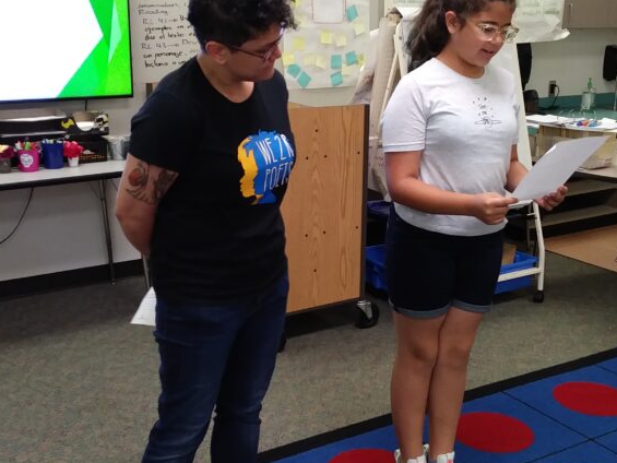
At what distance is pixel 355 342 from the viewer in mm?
3282

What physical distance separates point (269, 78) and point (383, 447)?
138cm

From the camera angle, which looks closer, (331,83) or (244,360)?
(244,360)

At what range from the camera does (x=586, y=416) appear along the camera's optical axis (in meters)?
2.64

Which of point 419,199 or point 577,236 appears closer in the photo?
point 419,199

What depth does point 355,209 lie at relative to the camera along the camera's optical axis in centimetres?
327

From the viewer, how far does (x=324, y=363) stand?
308 centimetres

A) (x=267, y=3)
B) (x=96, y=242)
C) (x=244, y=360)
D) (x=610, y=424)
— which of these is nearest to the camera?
(x=267, y=3)

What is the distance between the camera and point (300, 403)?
9.09ft

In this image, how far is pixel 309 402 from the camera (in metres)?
2.78

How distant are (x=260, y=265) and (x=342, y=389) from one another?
4.51ft

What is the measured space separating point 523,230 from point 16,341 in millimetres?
2905

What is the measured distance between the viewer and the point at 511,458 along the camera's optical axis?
7.87 ft

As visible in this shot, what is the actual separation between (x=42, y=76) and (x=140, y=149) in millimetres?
2289

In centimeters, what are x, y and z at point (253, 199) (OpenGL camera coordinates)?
(-11, 6, -156)

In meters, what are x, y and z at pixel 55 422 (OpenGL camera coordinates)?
(-0.85, -0.64, -2.70)

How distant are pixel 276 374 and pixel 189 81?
175cm

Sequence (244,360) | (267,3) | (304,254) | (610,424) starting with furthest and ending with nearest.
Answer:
(304,254) → (610,424) → (244,360) → (267,3)

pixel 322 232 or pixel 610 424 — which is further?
pixel 322 232

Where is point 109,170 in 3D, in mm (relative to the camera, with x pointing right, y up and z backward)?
(-817, 252, -3267)

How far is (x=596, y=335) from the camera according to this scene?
334 cm

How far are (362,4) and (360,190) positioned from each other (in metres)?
1.46

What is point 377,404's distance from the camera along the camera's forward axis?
2754 millimetres
